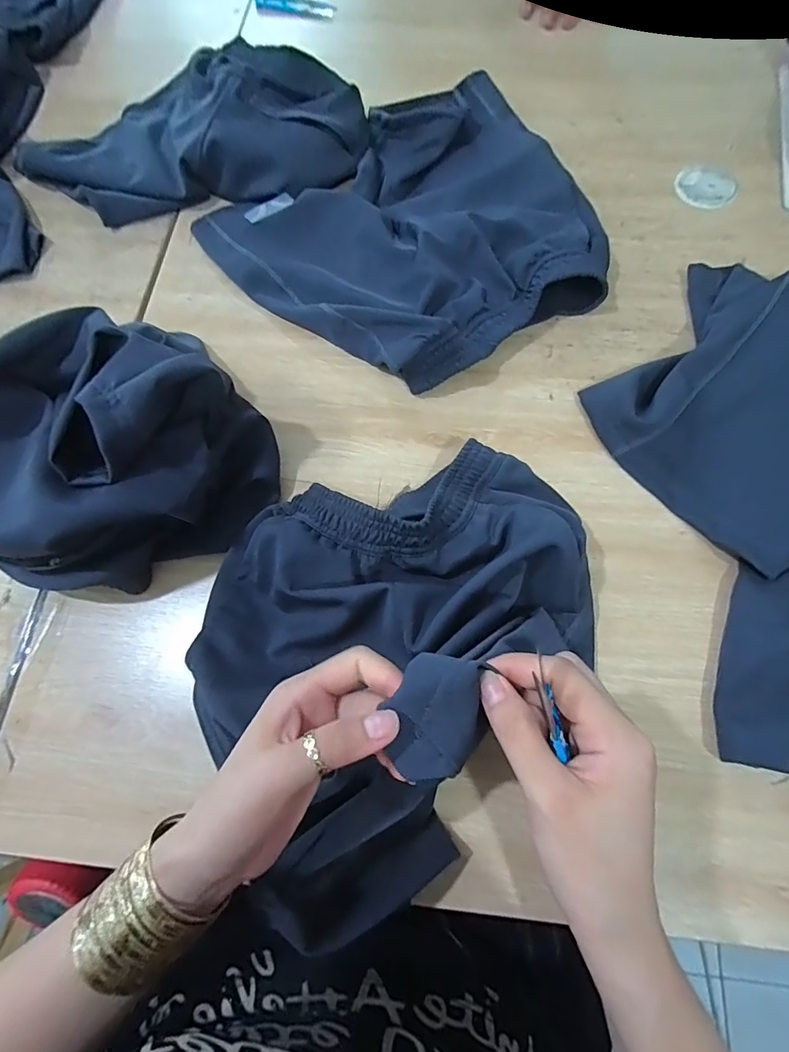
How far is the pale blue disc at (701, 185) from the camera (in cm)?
53.0
